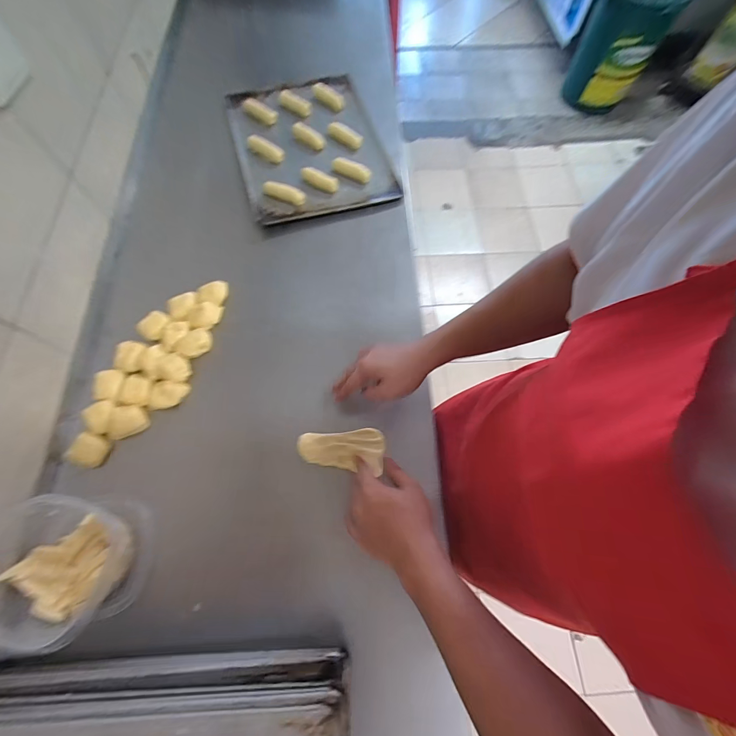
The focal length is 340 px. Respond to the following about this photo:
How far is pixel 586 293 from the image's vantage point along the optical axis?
0.976 feet

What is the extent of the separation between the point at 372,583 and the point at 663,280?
1.646 feet

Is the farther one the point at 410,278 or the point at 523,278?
the point at 410,278

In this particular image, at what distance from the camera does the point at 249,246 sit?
71.2 centimetres

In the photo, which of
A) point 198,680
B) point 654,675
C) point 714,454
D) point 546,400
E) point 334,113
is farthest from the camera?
point 334,113

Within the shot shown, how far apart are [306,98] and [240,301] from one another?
61.3 cm

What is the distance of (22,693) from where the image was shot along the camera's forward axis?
346mm

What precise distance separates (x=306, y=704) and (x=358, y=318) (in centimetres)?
53.9

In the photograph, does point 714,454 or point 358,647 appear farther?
point 358,647

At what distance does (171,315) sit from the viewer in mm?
626

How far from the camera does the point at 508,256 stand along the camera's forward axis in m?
1.834

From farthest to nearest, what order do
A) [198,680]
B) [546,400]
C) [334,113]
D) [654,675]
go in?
[334,113] > [198,680] > [546,400] > [654,675]

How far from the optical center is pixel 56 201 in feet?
1.885

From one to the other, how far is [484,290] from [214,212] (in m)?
1.369

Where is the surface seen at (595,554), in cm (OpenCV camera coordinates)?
(14.3, 11.8, 21.1)

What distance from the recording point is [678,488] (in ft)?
0.523

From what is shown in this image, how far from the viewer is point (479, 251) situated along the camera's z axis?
1846mm

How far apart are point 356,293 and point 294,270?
0.135 metres

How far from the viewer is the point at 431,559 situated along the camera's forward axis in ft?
1.167

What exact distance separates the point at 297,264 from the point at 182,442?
1.301ft

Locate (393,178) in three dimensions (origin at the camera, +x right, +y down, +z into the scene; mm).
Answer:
(59, -435, 771)

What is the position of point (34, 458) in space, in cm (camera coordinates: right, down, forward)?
(-49.0, 13.4, 49.3)

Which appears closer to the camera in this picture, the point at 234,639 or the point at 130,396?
the point at 234,639
